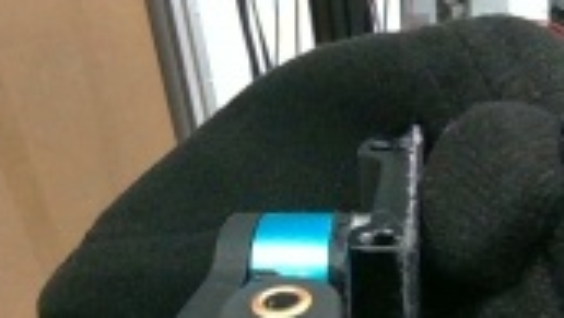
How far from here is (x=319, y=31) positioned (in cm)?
122.9

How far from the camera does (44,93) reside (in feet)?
5.454

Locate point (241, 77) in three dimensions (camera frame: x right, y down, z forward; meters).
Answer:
(-0.094, -0.208, 1.861)

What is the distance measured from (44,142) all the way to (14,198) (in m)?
0.136

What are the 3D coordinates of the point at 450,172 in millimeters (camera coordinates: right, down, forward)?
(22, 2, 91)

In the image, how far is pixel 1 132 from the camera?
164.9 centimetres

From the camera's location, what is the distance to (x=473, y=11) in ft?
9.462

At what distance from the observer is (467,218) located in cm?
8.5

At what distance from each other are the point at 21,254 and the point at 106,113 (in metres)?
0.365

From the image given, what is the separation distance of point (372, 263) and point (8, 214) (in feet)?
5.695

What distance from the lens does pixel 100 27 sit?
167.9 centimetres

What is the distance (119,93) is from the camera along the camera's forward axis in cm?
174.0

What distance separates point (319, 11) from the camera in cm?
121.4

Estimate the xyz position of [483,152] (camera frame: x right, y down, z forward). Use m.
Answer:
(0.026, -0.001, 0.090)

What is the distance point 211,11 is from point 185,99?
0.813ft

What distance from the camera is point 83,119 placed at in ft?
5.640

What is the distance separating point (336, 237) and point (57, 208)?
1744 millimetres

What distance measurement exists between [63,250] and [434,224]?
1.789 m
